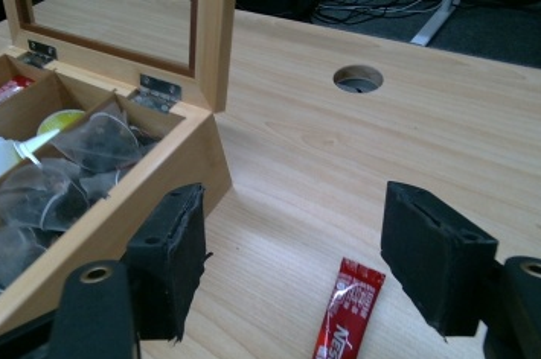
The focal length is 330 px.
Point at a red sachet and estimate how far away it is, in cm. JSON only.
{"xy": [360, 280], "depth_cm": 19.4}
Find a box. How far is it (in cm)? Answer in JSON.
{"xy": [99, 58], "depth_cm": 24.4}
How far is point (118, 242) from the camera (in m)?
0.18
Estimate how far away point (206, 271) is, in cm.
22.0
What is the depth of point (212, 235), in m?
0.24
